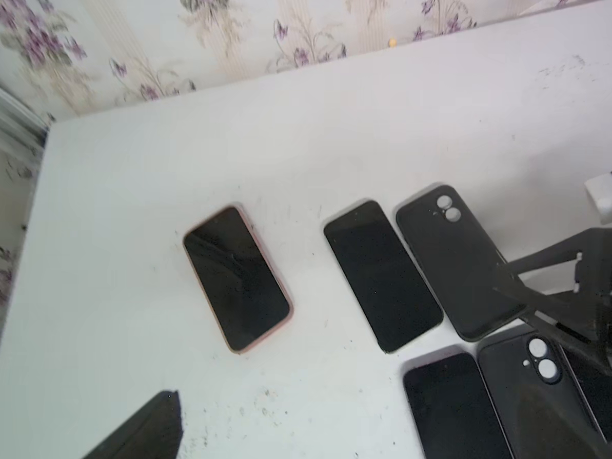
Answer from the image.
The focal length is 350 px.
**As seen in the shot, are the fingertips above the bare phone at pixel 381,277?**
no

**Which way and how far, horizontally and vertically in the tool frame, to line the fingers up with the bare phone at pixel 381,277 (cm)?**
right by 3.2; down by 13.2

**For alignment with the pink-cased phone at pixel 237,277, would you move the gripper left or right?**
left

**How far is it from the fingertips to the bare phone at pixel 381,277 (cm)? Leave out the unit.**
26.9

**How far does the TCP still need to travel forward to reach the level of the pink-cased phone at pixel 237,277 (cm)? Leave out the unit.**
24.4

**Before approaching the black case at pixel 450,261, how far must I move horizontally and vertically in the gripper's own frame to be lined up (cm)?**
right by 10.5; down by 12.0

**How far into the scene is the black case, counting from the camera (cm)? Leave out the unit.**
36.5

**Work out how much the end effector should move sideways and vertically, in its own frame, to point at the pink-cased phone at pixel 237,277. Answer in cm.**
left by 12.3; down by 14.0

